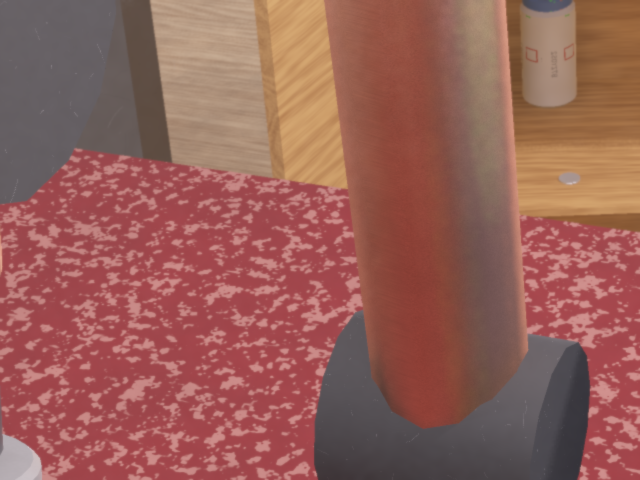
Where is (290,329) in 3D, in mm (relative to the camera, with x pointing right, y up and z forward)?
(-18, -54, 1206)

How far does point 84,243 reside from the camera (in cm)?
131.0

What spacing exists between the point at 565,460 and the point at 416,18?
250 mm

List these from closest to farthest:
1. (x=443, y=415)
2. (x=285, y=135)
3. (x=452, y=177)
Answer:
(x=452, y=177) → (x=443, y=415) → (x=285, y=135)

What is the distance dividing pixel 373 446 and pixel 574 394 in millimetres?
95

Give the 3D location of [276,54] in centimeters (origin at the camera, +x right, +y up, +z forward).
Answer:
(-3.9, 16.5, 178.8)

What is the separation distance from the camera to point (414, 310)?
822mm

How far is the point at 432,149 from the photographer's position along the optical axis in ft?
2.536

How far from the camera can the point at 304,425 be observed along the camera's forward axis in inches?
44.24

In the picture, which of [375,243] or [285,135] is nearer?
[375,243]

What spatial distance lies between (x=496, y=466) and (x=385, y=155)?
15.3cm

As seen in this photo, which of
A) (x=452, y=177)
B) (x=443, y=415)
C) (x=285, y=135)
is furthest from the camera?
(x=285, y=135)

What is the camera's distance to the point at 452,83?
75.9 cm

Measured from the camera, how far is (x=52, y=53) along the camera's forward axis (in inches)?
18.66

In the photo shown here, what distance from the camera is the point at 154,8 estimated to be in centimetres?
351.0

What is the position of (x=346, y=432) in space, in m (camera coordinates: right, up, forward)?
(0.012, -0.084, 0.873)

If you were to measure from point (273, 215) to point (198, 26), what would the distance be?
84.62 inches

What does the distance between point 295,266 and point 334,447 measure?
39.5cm

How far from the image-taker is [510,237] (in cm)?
82.0

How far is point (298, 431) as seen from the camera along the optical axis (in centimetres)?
112.0

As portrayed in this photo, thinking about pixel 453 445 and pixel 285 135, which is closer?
pixel 453 445

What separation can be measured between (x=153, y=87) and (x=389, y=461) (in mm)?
1382

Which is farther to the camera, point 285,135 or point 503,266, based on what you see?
point 285,135
